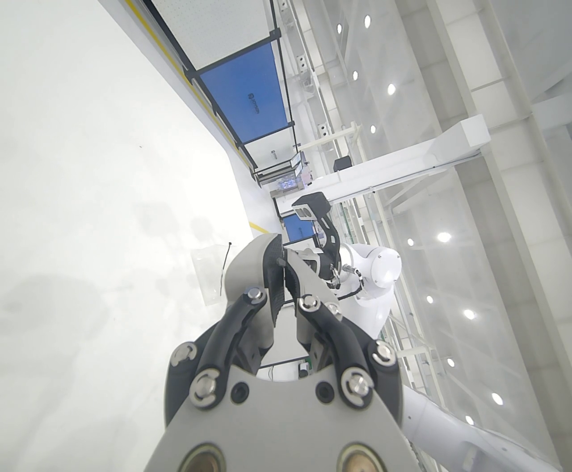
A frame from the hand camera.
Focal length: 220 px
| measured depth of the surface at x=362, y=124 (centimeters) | 505 |
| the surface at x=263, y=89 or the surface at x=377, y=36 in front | surface at x=263, y=89 |
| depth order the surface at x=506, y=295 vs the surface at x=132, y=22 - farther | surface at x=506, y=295 |
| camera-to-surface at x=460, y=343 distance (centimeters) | 398 |
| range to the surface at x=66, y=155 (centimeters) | 18 |
